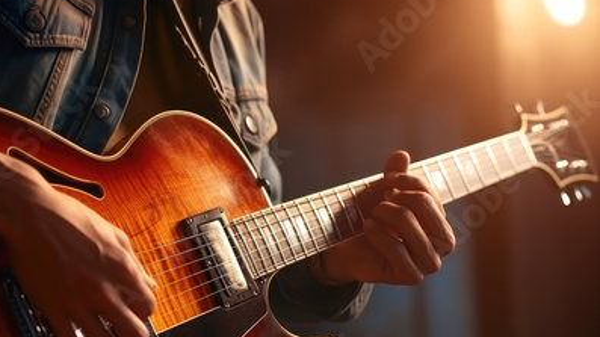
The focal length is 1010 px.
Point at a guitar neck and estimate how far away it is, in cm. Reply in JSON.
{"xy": [363, 195], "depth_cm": 107.4}
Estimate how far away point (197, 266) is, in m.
0.906
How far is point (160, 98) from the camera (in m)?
1.037
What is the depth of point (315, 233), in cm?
102.1
